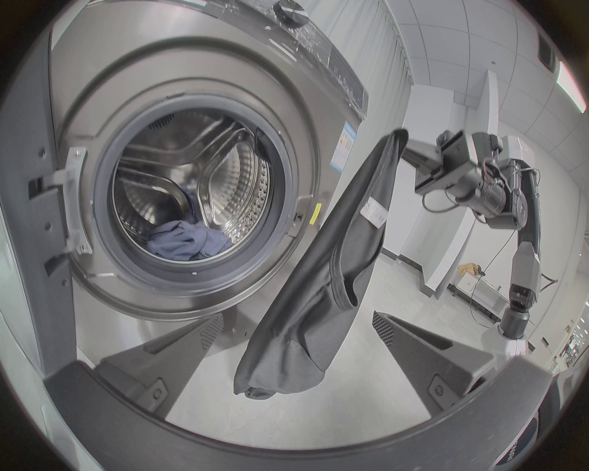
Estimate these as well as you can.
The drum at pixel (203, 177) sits 412 mm from the camera.
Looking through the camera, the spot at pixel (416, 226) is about 2018 mm away.
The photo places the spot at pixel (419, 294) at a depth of 1301 mm.
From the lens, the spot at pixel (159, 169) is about 325 mm away.
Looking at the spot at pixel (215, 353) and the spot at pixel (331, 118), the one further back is the spot at pixel (215, 353).
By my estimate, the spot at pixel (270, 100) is 193 mm from the camera.
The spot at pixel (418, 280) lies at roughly 1670 mm from the camera.
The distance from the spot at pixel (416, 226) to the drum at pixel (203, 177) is 2621 mm.
